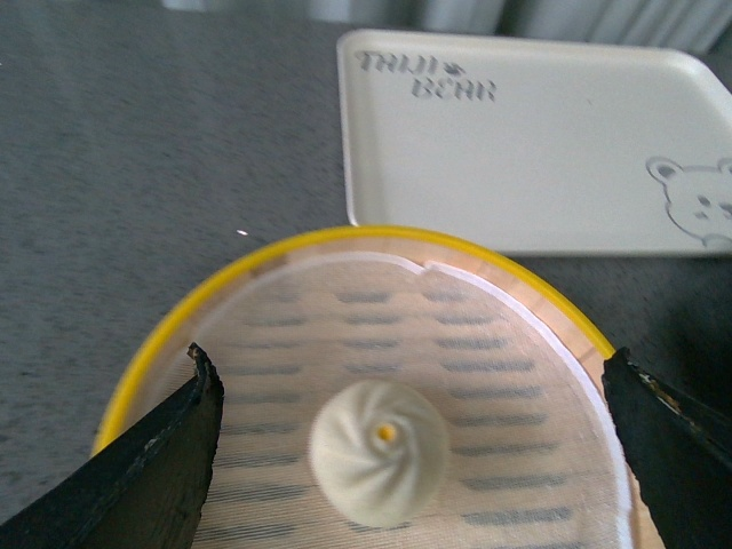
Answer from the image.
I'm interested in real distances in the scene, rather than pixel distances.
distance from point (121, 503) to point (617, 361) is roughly 9.6 cm
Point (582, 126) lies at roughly 42.8 cm from the camera.
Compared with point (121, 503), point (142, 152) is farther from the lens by 27.4 cm.
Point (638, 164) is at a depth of 40.0 cm.
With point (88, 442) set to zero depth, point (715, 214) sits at 15.1 cm.
